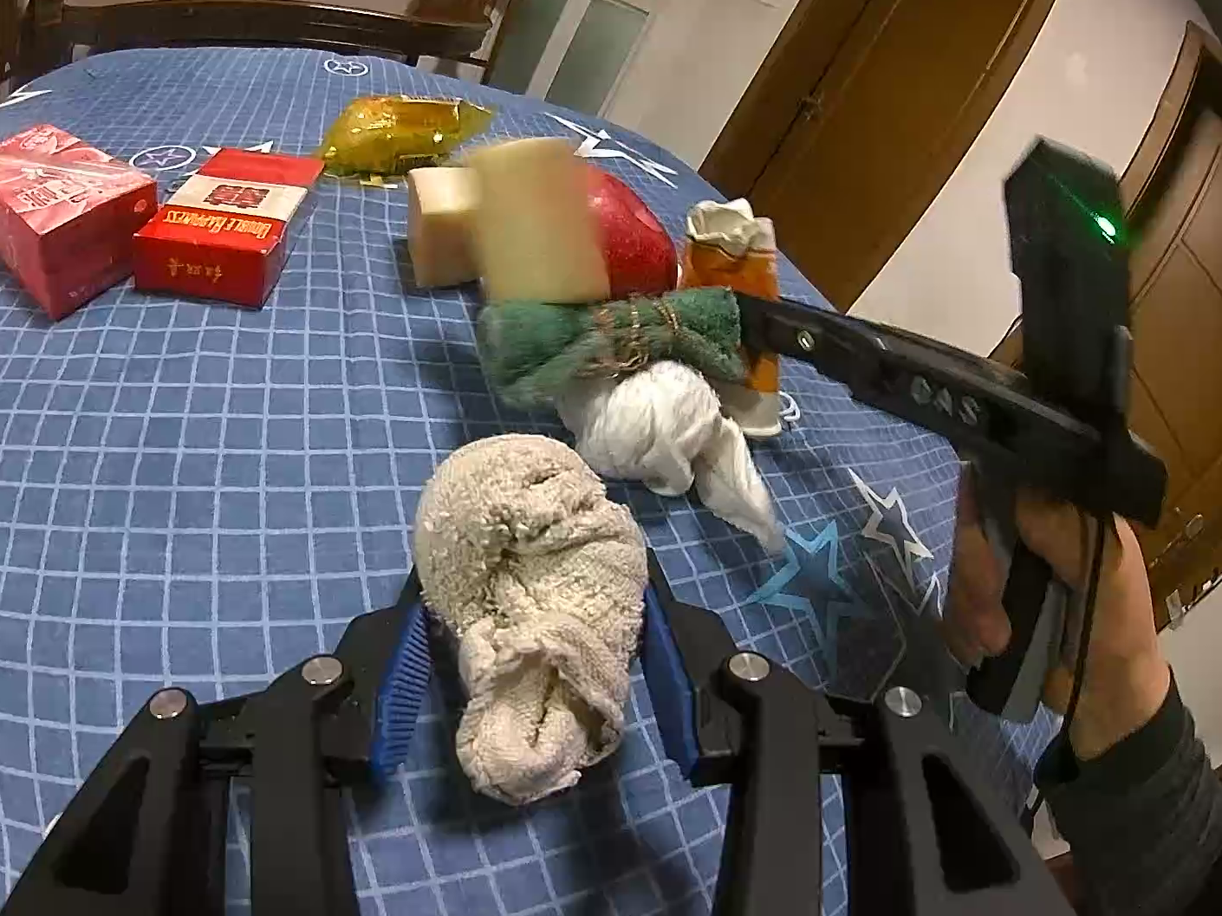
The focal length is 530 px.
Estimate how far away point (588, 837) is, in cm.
9.2
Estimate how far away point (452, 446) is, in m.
0.149
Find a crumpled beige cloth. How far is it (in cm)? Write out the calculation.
Pixel: (532, 561)
Edges: (450, 632), (643, 591)
Apparent size = sqrt((643 - 450)^2 + (632 - 591)^2) = 197 px
True size: about 3.6 cm
Depth = focal length * true size / apparent size = 530 * 3.6 / 197 = 9.7 cm
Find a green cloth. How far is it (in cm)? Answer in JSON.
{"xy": [609, 341], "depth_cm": 13.6}
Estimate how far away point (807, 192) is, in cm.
168.0
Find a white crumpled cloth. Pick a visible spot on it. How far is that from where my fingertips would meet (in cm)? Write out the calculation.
Where the fingertips would meet: pixel (537, 580), depth: about 13.1 cm
White crumpled cloth: pixel (663, 413), depth: about 13.6 cm
Forward = object depth - fingertip depth = 13.6 - 13.1 = 0.5 cm
Right of the fingertips: about 3.3 cm
Down from the fingertips: about -4.2 cm
Distance = sqrt(forward^2 + right^2 + down^2) = sqrt(0.5^2 + 3.3^2 + (-4.2)^2) = 5.4 cm
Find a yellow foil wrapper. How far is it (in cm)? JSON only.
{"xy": [403, 127], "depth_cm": 22.9}
